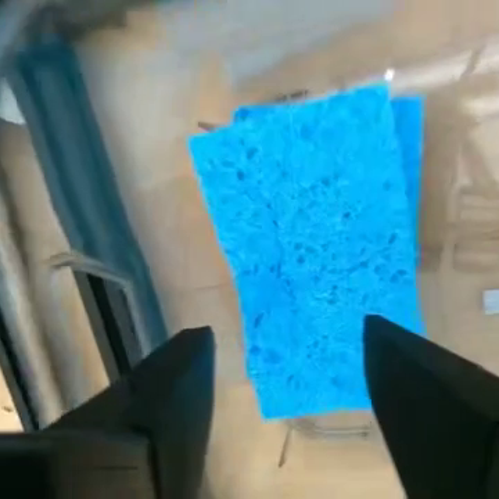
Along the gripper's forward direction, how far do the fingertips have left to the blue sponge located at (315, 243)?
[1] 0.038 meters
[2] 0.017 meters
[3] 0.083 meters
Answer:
[1]
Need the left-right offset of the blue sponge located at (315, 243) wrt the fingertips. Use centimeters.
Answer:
1.3 centimeters to the right
